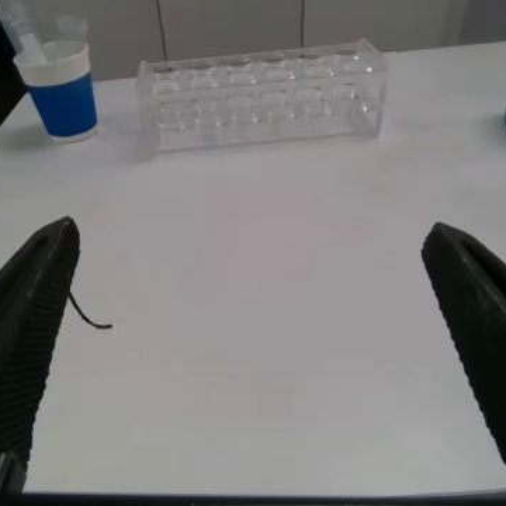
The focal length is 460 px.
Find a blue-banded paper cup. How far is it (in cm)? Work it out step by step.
Position in the image: (58, 78)
Endpoints: (50, 44), (61, 140)
Apparent size = sqrt((61 - 50)^2 + (140 - 44)^2) = 97 px
True size ≈ 9.9 cm
Distance = focal length * true size / apparent size = 460 * 9.9 / 97 = 46.9 cm
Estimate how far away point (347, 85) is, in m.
0.44
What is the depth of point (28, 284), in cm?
9.0
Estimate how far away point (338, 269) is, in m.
0.32
